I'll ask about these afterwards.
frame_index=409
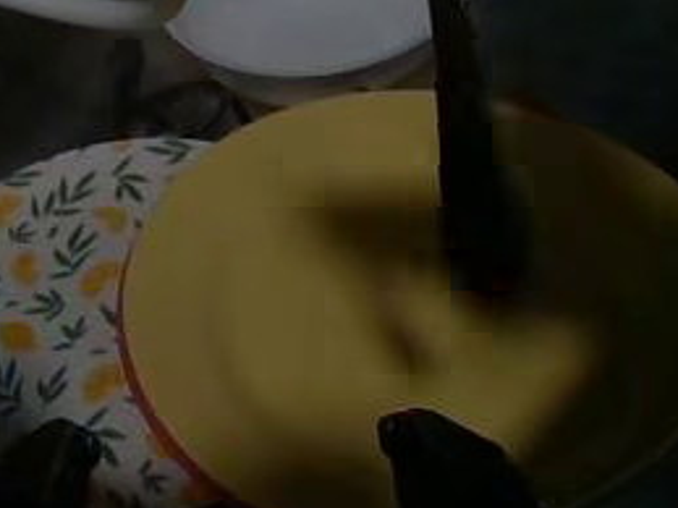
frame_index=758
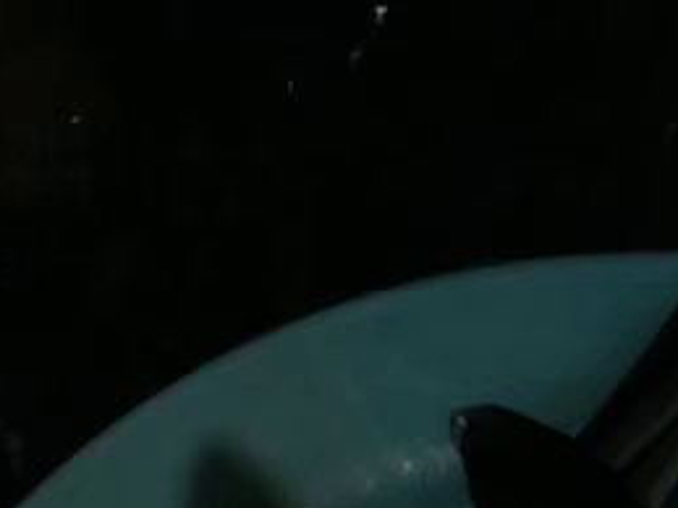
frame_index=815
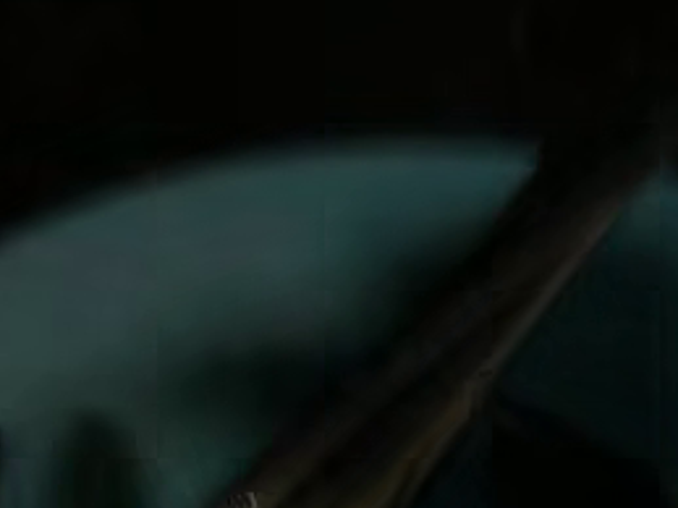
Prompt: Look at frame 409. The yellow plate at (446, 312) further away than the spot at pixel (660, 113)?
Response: Nope

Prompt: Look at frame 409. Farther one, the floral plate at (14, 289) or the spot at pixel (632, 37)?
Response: The spot at pixel (632, 37)

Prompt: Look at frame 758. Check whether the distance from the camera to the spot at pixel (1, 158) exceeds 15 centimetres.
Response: Yep

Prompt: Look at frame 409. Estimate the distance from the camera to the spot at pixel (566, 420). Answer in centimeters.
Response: Approx. 33.7 centimetres

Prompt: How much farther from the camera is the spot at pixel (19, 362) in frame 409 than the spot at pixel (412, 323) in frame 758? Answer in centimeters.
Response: 21.4 centimetres

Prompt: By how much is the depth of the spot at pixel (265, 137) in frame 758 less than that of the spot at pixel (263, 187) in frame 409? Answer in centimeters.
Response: 17.8 centimetres

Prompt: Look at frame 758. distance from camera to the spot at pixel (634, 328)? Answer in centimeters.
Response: Approx. 15.3 centimetres

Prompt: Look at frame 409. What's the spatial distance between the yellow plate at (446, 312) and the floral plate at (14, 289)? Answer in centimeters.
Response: Approx. 16.6 centimetres

